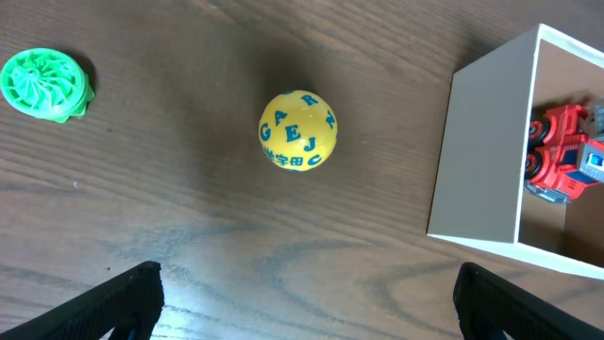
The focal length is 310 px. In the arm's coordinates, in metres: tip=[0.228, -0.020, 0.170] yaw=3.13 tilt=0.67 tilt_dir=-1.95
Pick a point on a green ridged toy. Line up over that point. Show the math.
Green ridged toy: pixel (44, 86)
Where the gripper would land: (245, 239)
Gap right in the picture ~ -0.152 m
Gap up in the picture ~ 0.112 m
Picture right, in the arm's axes = (cos(yaw), sin(yaw)) = (cos(3.13), sin(3.13)) = (-1.000, 0.012)
Picture up, in the arm's axes = (-sin(yaw), cos(yaw)) = (-0.012, -1.000)
Move = gap right * picture right + gap up * picture up = -0.152 * (-1.000, 0.012) + 0.112 * (-0.012, -1.000) = (0.151, -0.114) m
Goal = tip + move = (0.228, -0.020) + (0.151, -0.114) = (0.379, -0.134) m
Distance to move = sqrt(0.151**2 + (-0.114)**2) = 0.189 m
Lined up before the move (within 0.02 m)? 0.189 >= 0.02, so no
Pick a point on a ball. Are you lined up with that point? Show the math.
Ball: pixel (298, 124)
Where the gripper would land: (245, 239)
Gap right in the picture ~ 0.029 m
Gap up in the picture ~ 0.087 m
Picture right, in the arm's axes = (cos(yaw), sin(yaw)) = (cos(3.13), sin(3.13)) = (-1.000, 0.012)
Picture up, in the arm's axes = (-sin(yaw), cos(yaw)) = (-0.012, -1.000)
Move = gap right * picture right + gap up * picture up = 0.029 * (-1.000, 0.012) + 0.087 * (-0.012, -1.000) = (-0.030, -0.087) m
Goal = tip + move = (0.228, -0.020) + (-0.030, -0.087) = (0.198, -0.107) m
Distance to move = sqrt((-0.030)**2 + (-0.087)**2) = 0.092 m
Lined up (within 0.02 m)? 0.092 >= 0.02, so no
